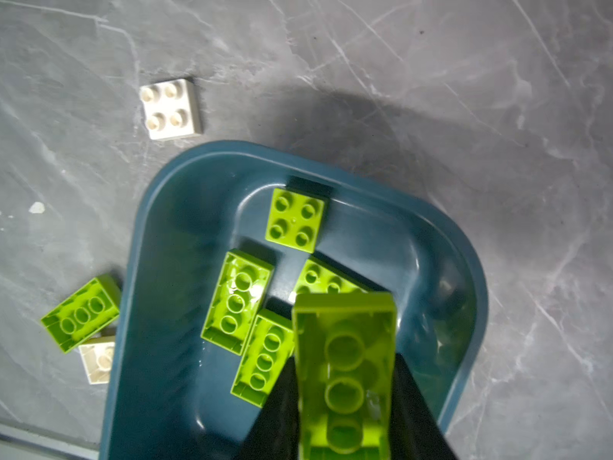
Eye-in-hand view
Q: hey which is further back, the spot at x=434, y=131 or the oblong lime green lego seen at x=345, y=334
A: That's the spot at x=434, y=131.
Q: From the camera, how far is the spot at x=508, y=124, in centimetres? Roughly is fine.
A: Looks like 14 centimetres.
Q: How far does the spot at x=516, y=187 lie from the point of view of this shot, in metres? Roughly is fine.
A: Its depth is about 0.15 metres.
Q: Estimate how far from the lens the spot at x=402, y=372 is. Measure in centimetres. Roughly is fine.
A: It's about 8 centimetres away.
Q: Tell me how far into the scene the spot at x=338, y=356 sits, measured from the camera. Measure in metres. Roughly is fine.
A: The camera is 0.08 metres from the spot at x=338, y=356.
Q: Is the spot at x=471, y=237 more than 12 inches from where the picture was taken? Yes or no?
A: No
